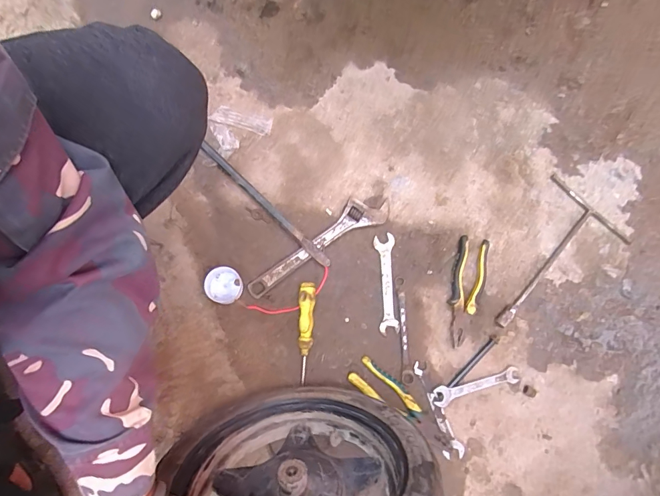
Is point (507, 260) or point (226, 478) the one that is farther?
point (507, 260)

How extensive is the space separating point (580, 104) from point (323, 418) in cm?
74.6

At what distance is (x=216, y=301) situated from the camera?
0.661 m

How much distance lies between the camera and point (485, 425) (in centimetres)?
66.1

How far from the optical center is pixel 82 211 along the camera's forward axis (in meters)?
0.284

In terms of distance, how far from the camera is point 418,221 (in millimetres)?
719

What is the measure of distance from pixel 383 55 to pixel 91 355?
2.327ft

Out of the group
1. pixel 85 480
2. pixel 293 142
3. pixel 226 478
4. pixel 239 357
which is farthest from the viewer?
pixel 293 142

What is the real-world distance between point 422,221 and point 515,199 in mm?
179

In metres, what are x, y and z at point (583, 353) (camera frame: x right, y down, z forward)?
(0.434, 0.181, 0.681)

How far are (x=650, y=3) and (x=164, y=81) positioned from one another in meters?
0.961

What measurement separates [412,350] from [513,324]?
7.22 inches

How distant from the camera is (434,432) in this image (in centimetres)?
64.2

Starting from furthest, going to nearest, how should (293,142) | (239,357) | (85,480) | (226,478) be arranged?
(293,142)
(239,357)
(226,478)
(85,480)

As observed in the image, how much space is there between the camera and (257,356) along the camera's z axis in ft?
2.163

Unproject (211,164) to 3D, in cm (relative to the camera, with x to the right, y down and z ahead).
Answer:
(-21.7, -15.2, 70.9)

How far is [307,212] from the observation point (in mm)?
711

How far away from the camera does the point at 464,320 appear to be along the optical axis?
677 millimetres

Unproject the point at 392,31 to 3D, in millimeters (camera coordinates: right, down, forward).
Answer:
(123, -427, 769)

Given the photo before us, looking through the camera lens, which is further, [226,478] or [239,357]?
[239,357]

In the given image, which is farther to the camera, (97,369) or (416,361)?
(416,361)

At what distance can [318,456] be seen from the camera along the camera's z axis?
52.1cm

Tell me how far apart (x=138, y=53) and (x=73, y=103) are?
6.2cm
